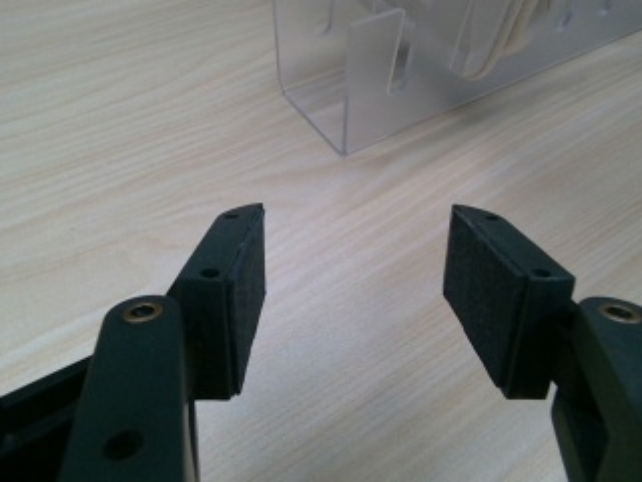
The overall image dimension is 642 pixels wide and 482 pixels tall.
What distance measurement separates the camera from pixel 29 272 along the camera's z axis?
176mm

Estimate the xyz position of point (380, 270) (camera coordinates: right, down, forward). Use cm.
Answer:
(2.4, 1.2, 17.8)

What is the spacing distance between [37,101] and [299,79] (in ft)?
0.48

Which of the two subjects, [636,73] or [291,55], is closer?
[291,55]

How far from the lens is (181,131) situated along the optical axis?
0.23m

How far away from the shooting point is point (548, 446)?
0.452 ft

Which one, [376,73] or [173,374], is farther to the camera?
[376,73]

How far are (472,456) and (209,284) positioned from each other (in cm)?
10.9

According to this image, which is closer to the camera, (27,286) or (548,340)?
(548,340)

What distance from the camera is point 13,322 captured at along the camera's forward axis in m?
0.16

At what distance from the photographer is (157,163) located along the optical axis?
21.4 centimetres

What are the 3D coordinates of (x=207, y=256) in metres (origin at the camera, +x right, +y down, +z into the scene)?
(-0.022, 0.003, 0.085)

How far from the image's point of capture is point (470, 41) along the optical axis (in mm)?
195

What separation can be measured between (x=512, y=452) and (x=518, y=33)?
14.4cm

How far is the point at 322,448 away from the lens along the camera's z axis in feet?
0.45

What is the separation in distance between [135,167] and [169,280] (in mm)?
70

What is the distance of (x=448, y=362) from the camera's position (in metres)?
0.15
